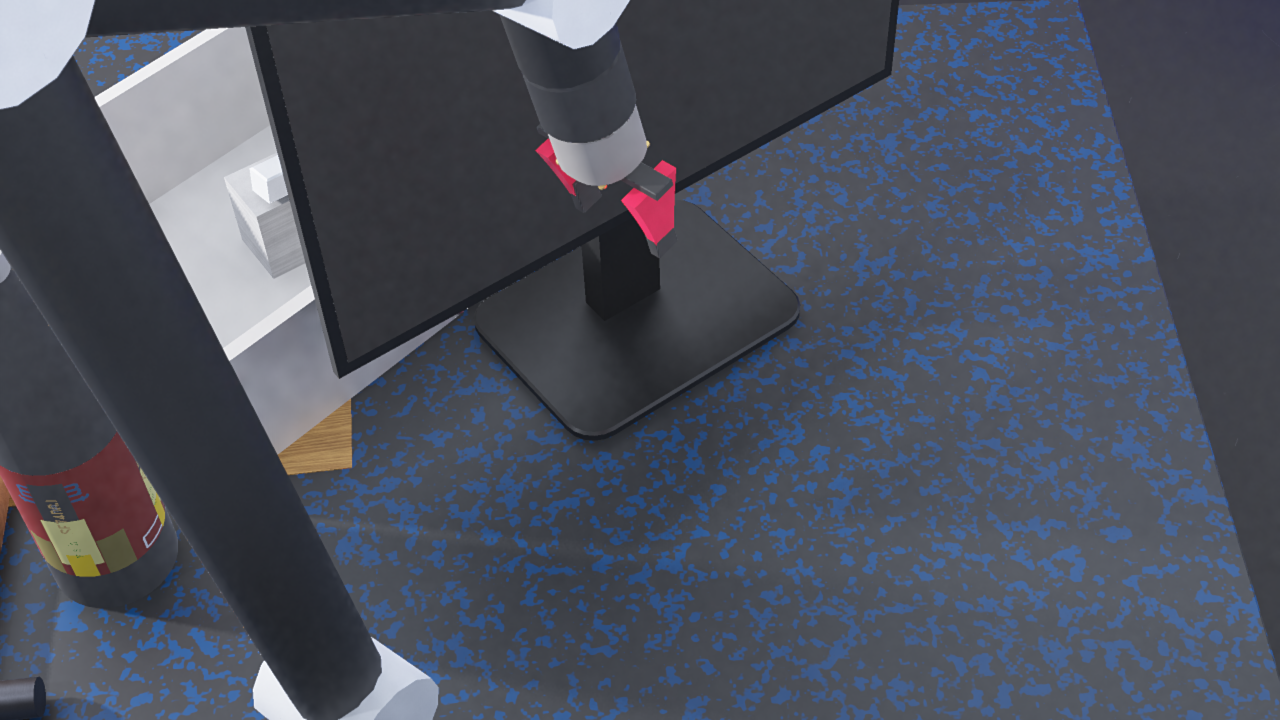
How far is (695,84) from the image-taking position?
3.993 ft

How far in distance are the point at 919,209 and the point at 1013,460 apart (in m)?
0.265

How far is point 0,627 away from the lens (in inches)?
46.89

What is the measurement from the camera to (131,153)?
1410 mm

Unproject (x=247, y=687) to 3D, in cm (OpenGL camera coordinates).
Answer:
(-26.4, -22.0, -115.5)

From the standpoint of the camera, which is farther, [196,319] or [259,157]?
[259,157]

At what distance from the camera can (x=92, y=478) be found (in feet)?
3.607

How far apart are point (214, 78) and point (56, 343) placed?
1.531 feet

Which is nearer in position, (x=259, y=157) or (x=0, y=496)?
(x=0, y=496)

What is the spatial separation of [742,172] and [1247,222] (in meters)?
1.069

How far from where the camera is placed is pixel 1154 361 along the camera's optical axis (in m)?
1.316

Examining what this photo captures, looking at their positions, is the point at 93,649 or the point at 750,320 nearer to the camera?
the point at 93,649

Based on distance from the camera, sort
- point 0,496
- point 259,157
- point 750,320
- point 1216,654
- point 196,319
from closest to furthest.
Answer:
point 196,319 → point 1216,654 → point 0,496 → point 750,320 → point 259,157

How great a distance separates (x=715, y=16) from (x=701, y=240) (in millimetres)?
256

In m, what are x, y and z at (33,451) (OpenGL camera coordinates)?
(-0.375, -0.057, -1.062)

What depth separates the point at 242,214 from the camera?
1377mm

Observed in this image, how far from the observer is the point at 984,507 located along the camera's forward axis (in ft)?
4.045

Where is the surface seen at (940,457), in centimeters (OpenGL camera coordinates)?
(22.1, -7.2, -126.3)

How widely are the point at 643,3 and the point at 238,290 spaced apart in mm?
451

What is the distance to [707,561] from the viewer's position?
3.969 ft

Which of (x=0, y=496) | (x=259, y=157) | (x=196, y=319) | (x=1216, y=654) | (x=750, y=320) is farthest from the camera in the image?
(x=259, y=157)

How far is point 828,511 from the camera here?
1235 mm

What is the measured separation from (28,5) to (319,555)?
391mm
